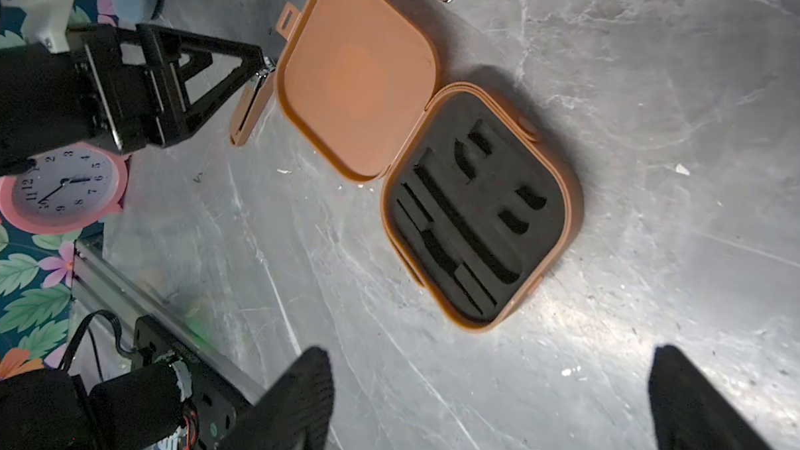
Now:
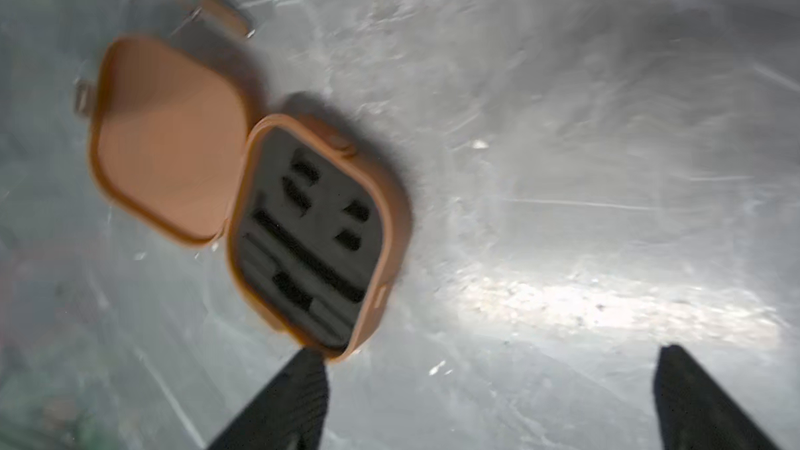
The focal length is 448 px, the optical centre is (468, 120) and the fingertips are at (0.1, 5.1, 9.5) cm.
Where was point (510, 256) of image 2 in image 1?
[687, 289]
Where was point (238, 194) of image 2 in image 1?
[408, 145]
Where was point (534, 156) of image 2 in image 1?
[745, 199]
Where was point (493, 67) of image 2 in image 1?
[720, 97]
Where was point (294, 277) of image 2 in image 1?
[442, 238]
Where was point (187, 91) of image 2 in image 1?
[383, 36]
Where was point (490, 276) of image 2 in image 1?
[657, 301]
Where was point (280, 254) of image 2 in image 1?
[434, 213]
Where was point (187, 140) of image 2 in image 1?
[366, 81]
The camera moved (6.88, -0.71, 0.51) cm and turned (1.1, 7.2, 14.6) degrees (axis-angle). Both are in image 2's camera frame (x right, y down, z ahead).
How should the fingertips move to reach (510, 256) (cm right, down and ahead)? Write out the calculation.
In image 1: (687, 289)
Lens distortion: small
Corrected for the turn = (687, 289) rotated by (-1.1, -7.2, -14.6) degrees = (657, 238)
Parallax in x = 657 - 510 = 147 px
Pixels from centre = 657 - 468 = 189 px
Depth = (focal length × move right - pixels from centre × move ahead) / parallax = (448 × 6.88 - 189 × 0.51) / 147 = (3082.24 - 96.39) / 147 = 2985.85 / 147 = 20.3 cm
Right of the camera ≈ 1.9 cm
Down from the camera ≈ 5.8 cm
Offset = (right, down, depth) - fingertips = (1.9, 5.8, 20.3) - (0.1, 5.1, 9.5) = (1.8, 0.7, 10.8) cm
Is that point where the fingertips would close? no
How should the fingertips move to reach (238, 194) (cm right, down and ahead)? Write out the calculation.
In image 1: (408, 145)
Lens distortion: small
Corrected for the turn = (408, 145) rotated by (-1.1, -7.2, -14.6) degrees = (360, 176)
Parallax in x = 360 - 238 = 122 px
Pixels from centre = 360 - 468 = -108 px
Depth = (focal length × move right - pixels from centre × move ahead) / parallax = (448 × 6.88 - (-108) × 0.51) / 122 = (3082.24 - (-55.08)) / 122 = 3137.32 / 122 = 25.7 cm
Right of the camera ≈ -13.3 cm
Down from the camera ≈ 4.0 cm
Offset = (right, down, depth) - fingertips = (-13.3, 4.0, 25.7) - (0.1, 5.1, 9.5) = (-13.4, -1.1, 16.2) cm
Is that point where the fingertips would close? no
